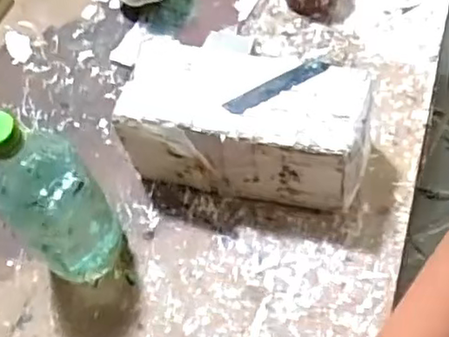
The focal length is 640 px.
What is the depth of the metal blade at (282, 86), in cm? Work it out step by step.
Opposite edges: (228, 111), (324, 61)
Real size ~ 9.7 cm
Size in the image = sqrt((324 - 228)**2 + (111 - 61)**2) = 108 px
Depth = focal length * real size / size in the image = 640 * 9.7 / 108 = 57.5 cm
